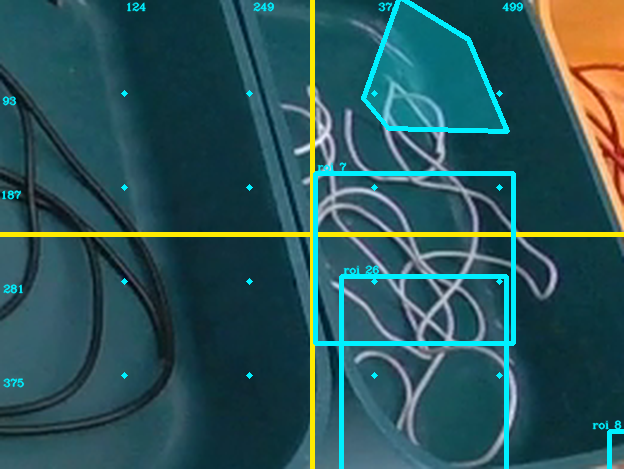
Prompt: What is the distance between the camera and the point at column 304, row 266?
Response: 299 mm

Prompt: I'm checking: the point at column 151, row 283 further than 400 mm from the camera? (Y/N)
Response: N

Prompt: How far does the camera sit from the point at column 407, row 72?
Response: 476 mm

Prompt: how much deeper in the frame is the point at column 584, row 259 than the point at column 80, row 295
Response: 98 mm

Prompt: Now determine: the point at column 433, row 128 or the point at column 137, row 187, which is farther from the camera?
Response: The point at column 433, row 128

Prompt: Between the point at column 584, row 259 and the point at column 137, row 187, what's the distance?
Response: 191 mm

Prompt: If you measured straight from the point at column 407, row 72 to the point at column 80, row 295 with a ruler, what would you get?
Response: 224 mm

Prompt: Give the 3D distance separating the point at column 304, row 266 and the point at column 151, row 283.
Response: 67 mm

